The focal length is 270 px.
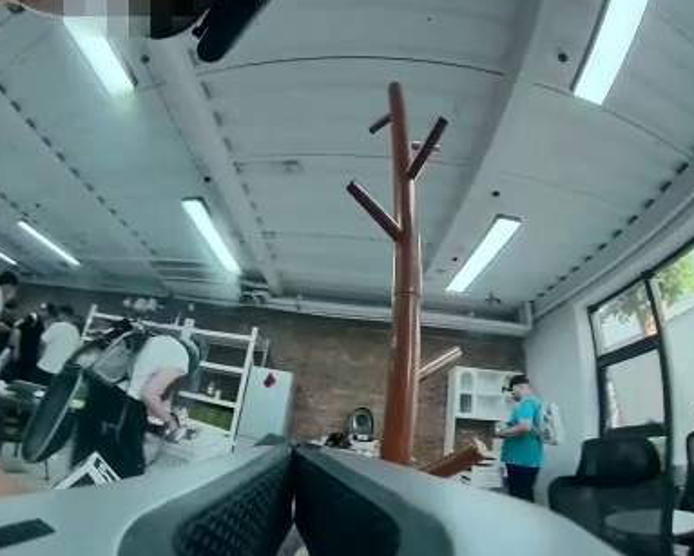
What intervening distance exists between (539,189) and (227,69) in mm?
2522

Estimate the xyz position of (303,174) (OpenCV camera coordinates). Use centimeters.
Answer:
(-35.3, -88.9, 227.1)

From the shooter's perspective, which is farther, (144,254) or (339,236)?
(144,254)

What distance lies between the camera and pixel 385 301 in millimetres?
4287

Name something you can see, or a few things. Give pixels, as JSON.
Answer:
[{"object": "coat rack", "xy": [403, 290]}]

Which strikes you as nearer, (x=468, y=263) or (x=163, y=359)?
(x=163, y=359)

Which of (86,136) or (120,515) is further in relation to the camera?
(86,136)

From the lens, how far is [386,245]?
10.131ft

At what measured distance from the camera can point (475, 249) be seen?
2.373 metres

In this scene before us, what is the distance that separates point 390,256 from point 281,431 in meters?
2.447

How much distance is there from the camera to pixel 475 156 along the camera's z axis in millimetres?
1920

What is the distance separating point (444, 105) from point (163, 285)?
4.786m

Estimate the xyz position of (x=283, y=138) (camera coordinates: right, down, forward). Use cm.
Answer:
(-45.4, -107.8, 196.1)

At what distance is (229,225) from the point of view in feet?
9.664

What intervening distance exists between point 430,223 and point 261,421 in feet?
9.513

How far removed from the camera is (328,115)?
5.863 ft

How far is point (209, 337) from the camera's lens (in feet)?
11.694

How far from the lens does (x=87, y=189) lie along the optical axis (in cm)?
230.2
